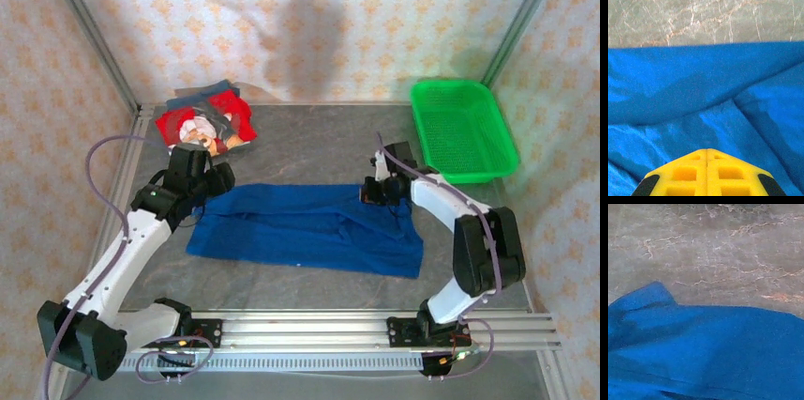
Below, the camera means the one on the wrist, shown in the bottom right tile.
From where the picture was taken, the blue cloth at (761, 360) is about 28.8 centimeters away.
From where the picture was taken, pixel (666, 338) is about 27.0 centimeters away.
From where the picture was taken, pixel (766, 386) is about 28.2 centimeters away.
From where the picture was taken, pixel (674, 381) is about 26.9 centimeters away.
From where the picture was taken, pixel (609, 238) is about 31.6 centimeters away.
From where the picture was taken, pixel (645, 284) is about 30.8 centimeters away.
